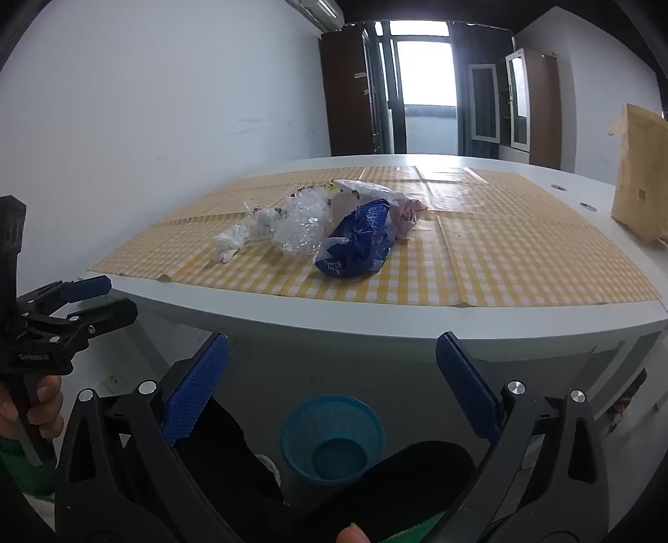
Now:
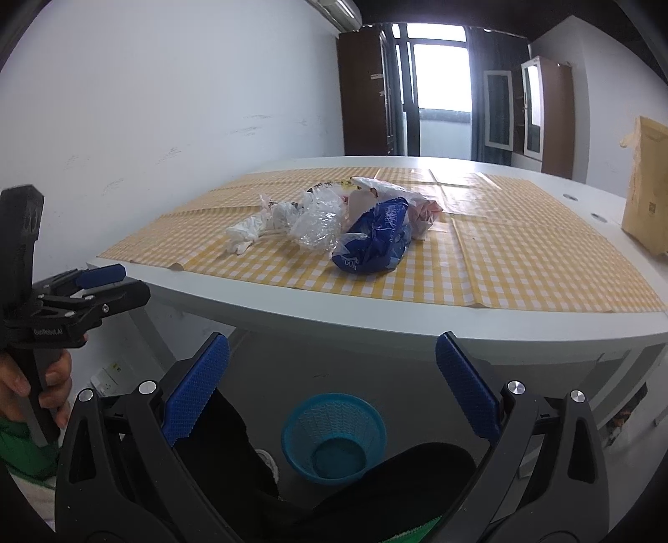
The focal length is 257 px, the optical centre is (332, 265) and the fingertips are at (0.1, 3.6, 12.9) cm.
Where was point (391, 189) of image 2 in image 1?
[373, 191]
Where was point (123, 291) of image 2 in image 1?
[109, 311]
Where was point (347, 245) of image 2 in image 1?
[329, 250]
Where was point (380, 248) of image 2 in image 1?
[361, 252]
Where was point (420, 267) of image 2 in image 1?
[404, 268]
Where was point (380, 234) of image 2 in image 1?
[361, 238]
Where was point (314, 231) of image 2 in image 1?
[296, 237]
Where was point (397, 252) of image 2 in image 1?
[380, 254]
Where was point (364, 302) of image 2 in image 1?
[348, 307]
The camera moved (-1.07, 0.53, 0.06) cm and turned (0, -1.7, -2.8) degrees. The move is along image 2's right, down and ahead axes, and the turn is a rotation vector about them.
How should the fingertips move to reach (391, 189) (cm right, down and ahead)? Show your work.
In image 1: (373, 191)
Lens distortion: small
With the camera's turn undone = (373, 191) rotated by (0, 1.7, 2.8) degrees = (384, 193)
Shift in x = 384 − 391 = -7 px, too small to triangulate
Depth by eye ≈ 33.9 cm
Right of the camera ≈ 8.2 cm
Down from the camera ≈ -10.5 cm
Offset = (right, down, depth) − fingertips = (8.2, -10.5, 33.9) − (0.1, 3.6, 12.9) = (8.1, -14.1, 21.0) cm
Would closing now pinch that exact spot? no
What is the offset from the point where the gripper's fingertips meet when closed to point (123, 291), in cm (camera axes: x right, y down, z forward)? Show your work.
In image 1: (109, 311)
Lens distortion: too large to triangulate
Depth by eye ≈ 13.0 cm
Right of the camera ≈ -14.1 cm
Down from the camera ≈ 1.8 cm
Offset = (right, down, depth) − fingertips = (-14.1, 1.8, 13.0) − (0.1, 3.6, 12.9) = (-14.2, -1.8, 0.1) cm
Would closing now pinch that exact spot? no
